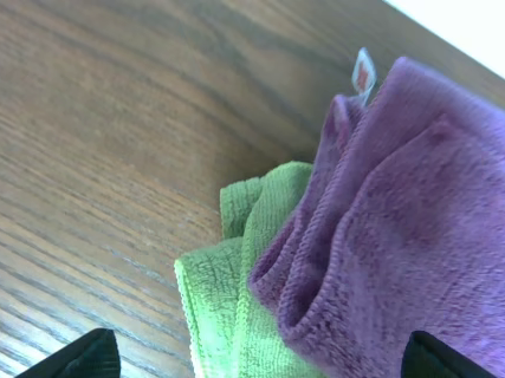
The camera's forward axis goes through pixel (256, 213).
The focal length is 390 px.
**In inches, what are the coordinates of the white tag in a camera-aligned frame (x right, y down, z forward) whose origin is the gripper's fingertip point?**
(2.1, -4.0, 3.7)

